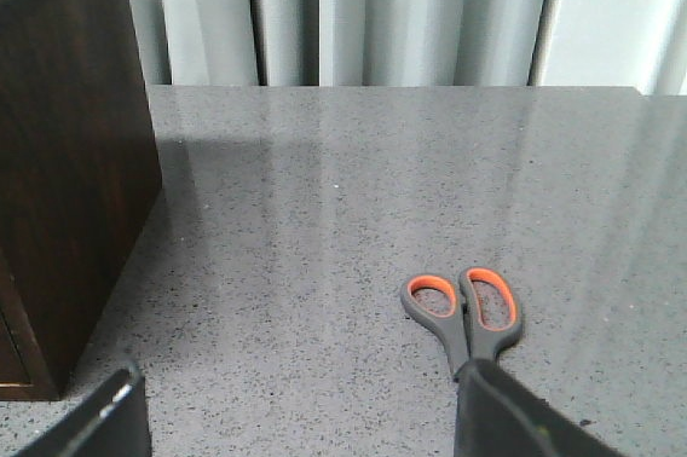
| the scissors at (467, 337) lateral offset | right by 4.2 in |
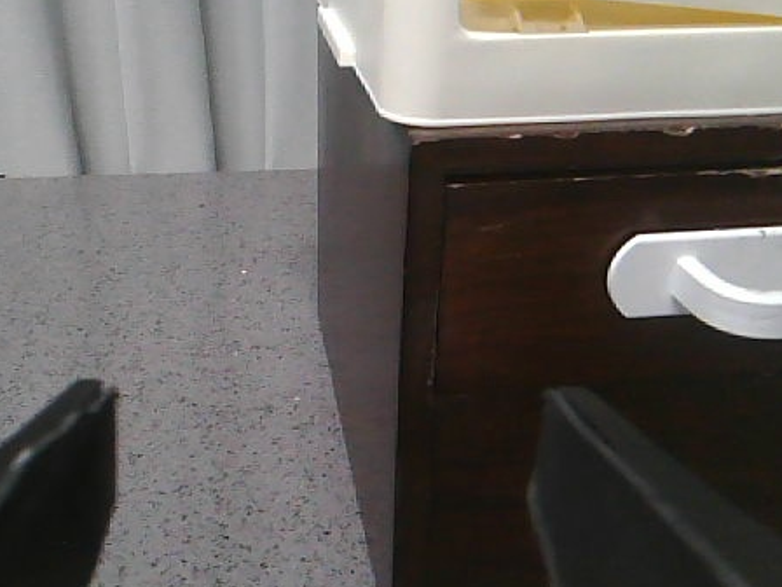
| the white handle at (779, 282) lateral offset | right by 5.9 in |
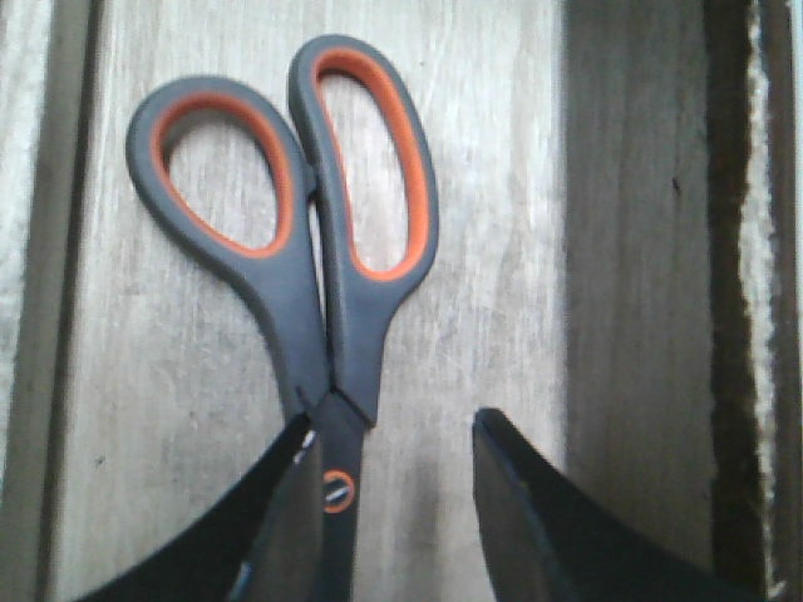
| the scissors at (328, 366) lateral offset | left by 0.8 in |
